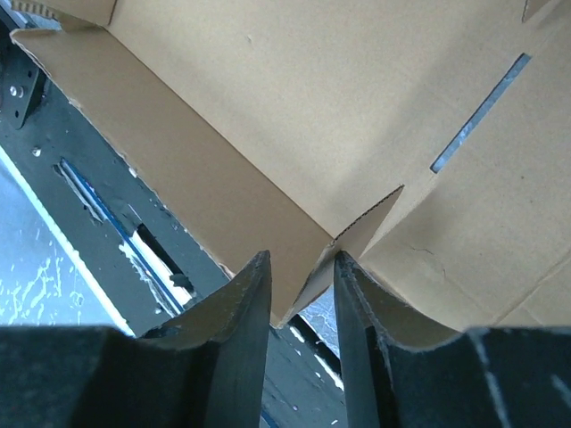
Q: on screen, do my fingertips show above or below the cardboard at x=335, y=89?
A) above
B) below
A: B)
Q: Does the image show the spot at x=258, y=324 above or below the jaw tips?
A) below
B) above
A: A)
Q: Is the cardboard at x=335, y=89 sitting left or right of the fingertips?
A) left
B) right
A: B)
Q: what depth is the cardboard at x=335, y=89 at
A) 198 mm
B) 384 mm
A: A)
